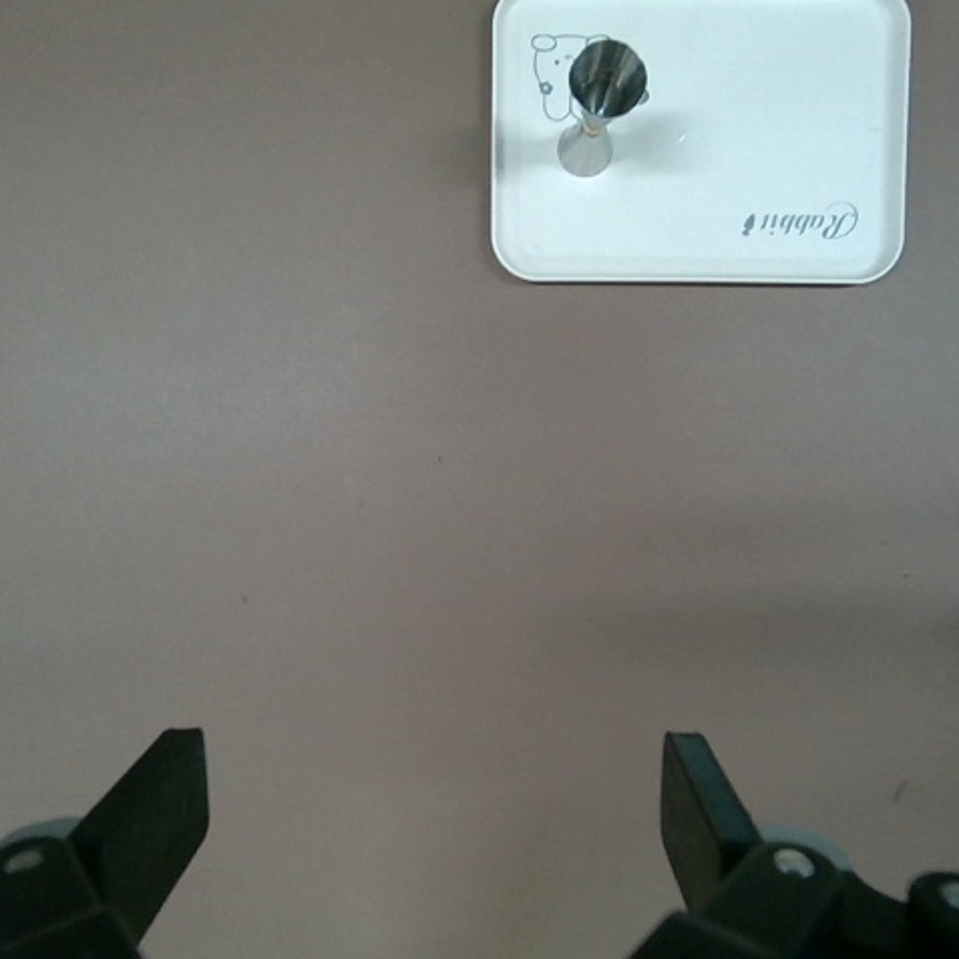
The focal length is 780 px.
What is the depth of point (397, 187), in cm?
58.5
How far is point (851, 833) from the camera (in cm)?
61.8
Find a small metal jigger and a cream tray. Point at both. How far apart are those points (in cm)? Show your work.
Small metal jigger: pixel (606, 85), depth ≈ 46.6 cm
Cream tray: pixel (799, 115), depth ≈ 58.0 cm
Difference in the image plane ≈ 16.7 cm
Depth difference = 58.0 − 46.6 = 11.4 cm
Distance = √(difference in the image plane² + depth difference²) = √(16.7² + 11.4²) = 20.2 cm
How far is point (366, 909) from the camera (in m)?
0.623
